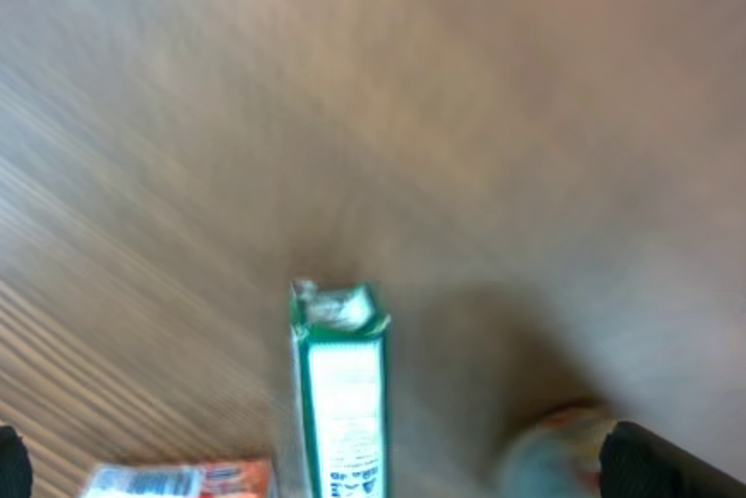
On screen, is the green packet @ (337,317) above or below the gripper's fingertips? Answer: above
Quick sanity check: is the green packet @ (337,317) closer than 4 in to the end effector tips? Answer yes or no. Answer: yes
